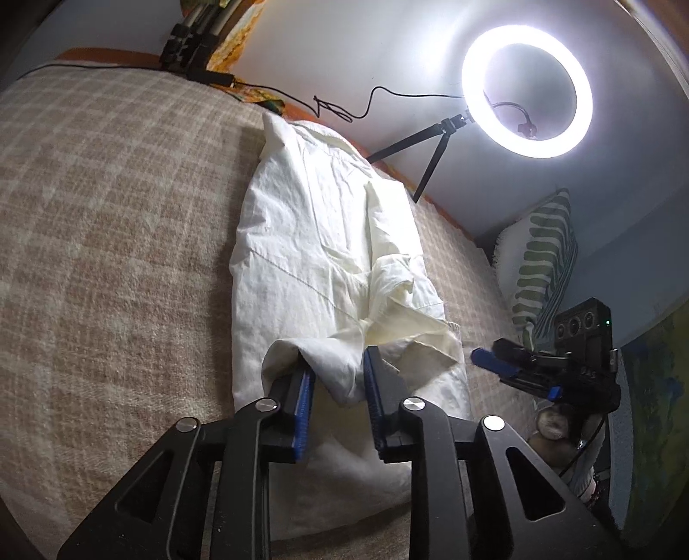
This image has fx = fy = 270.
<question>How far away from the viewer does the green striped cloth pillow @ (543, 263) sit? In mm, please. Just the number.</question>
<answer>699</answer>
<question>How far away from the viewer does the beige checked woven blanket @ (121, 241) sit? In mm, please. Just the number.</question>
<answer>125</answer>
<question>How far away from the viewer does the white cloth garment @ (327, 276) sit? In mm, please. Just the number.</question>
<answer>202</answer>
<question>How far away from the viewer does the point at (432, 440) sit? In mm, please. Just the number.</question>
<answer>56</answer>
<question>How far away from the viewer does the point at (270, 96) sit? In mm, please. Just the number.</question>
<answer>324</answer>
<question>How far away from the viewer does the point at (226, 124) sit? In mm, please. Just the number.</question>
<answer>249</answer>
